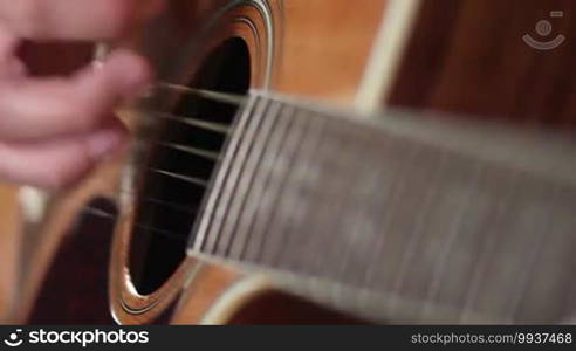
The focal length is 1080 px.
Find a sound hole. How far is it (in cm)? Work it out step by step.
Location: (196, 169)
Edges: (137, 290), (235, 38)
Apparent span = √((235 − 137)² + (290 − 38)²) = 270 px
Physical span ≈ 9.6 cm
Distance = focal length × physical span / apparent span = 1080 × 9.6 / 270 = 38.4 cm
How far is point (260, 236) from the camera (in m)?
0.341
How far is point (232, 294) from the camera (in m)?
0.354
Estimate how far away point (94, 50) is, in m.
0.370
